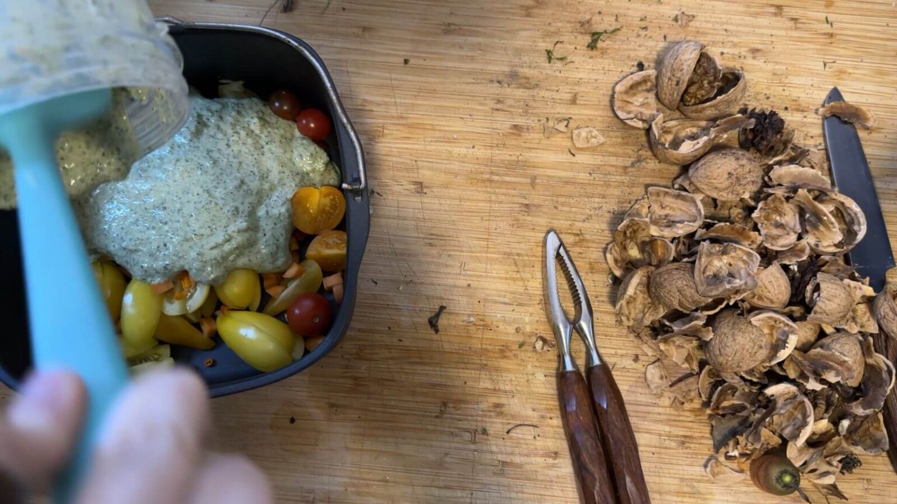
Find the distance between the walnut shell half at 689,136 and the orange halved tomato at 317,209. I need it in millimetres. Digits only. 194
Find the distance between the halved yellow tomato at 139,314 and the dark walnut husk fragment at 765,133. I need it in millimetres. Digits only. 316
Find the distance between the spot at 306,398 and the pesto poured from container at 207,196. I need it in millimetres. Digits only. 109
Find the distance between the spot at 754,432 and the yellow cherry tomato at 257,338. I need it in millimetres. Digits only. 239
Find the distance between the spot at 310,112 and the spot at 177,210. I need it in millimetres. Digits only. 80
